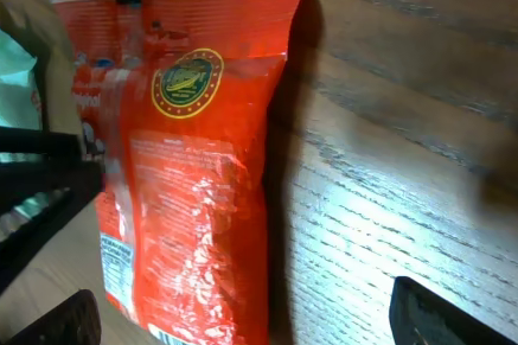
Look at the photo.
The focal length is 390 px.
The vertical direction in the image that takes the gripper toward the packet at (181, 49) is up.
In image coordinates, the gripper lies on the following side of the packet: right.
